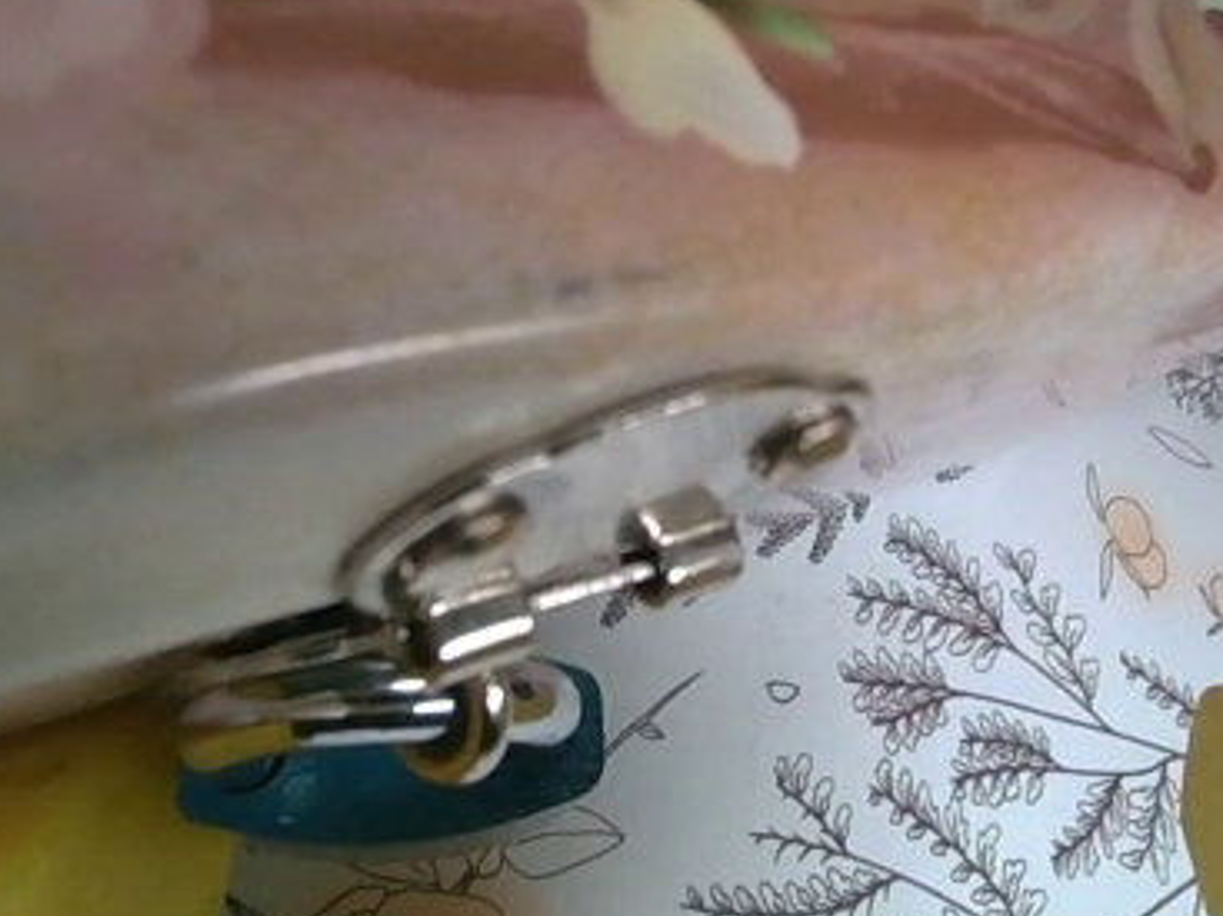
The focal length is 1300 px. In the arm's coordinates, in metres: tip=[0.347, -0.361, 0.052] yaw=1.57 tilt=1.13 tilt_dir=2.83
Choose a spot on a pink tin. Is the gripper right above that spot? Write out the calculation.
Pink tin: at (708, 111)
Going straight down, the gripper lands at: (556, 808)
Error right in the image: about -0.034 m, ignoring height (the point only appears right of the landing spot because of the viewpoint)
Error up in the image: about 0.007 m
Image right, in the arm's axes = (cos(yaw), sin(yaw)) = (cos(1.57), sin(1.57)) = (0.001, 1.000)
Image up, in the arm's axes = (-sin(yaw), cos(yaw)) = (-1.000, 0.001)
Move = error right * image right + error up * image up = -0.034 * (0.001, 1.000) + 0.007 * (-1.000, 0.001) = (-0.007, -0.034) m
Goal = tip + move = (0.347, -0.361) + (-0.007, -0.034) = (0.340, -0.395) m
Length of the move = sqrt((-0.007)^2 + (-0.034)^2) = 0.035 m
Lined up (within 0.02 m)? 0.035 >= 0.02, so no
